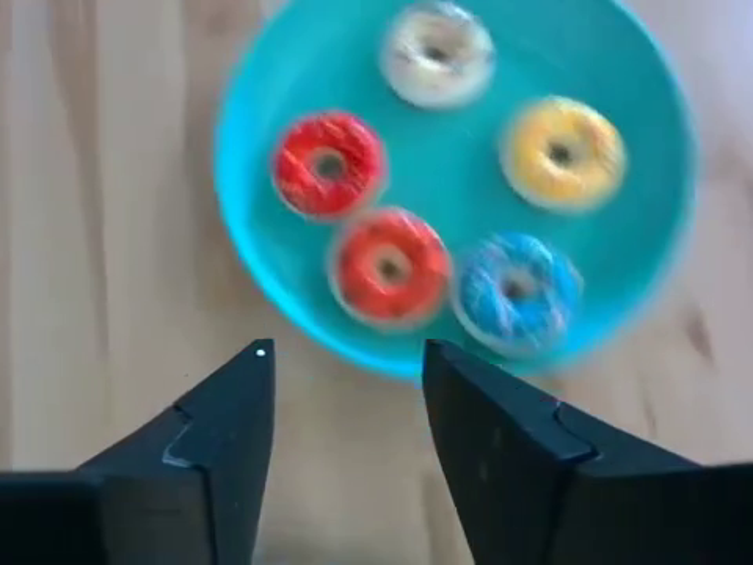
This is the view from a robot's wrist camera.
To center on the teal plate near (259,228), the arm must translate left.
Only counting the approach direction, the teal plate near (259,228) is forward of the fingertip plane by 129 mm.
